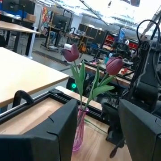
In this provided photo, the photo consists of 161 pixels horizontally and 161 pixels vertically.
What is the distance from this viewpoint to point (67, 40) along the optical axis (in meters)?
5.61

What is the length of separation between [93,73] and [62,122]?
1.66 meters

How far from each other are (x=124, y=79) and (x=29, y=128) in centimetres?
137.5

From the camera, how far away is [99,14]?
532.7 centimetres

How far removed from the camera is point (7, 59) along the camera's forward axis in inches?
44.31

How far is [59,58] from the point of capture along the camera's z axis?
511.6cm

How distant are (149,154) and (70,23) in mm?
5863

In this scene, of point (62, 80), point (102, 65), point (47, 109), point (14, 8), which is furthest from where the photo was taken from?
point (14, 8)

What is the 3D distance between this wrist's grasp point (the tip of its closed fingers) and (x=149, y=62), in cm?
42.0

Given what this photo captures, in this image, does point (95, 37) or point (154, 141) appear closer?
point (154, 141)

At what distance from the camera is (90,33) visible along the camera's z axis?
5.41 metres

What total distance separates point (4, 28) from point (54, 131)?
10.135ft

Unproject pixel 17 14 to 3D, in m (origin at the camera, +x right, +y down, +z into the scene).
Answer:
(-1.795, -1.877, 4.214)

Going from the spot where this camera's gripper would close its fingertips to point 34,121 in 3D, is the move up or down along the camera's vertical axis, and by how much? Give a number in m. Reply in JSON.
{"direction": "down", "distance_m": 0.134}

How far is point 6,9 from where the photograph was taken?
385.9 cm

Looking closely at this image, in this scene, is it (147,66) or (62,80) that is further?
(62,80)

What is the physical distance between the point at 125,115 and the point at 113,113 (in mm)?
426

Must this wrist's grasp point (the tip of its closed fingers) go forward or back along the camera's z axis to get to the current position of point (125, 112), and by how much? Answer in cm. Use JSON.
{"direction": "back", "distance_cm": 1.9}

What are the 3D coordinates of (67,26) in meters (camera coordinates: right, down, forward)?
(-0.490, -2.029, 5.487)

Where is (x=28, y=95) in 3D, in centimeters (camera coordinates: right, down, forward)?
(-22.0, 6.5, 61.8)

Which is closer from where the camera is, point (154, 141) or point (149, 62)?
point (154, 141)

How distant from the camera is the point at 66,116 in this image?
7.5cm

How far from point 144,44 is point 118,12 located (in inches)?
207.04

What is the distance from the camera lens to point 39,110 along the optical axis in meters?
0.62

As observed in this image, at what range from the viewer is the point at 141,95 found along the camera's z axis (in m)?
0.42

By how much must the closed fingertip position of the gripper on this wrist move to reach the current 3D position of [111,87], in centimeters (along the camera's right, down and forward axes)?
(6.4, -0.3, 25.8)

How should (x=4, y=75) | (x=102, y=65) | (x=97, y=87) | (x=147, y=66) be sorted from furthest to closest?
(x=102, y=65) → (x=4, y=75) → (x=147, y=66) → (x=97, y=87)
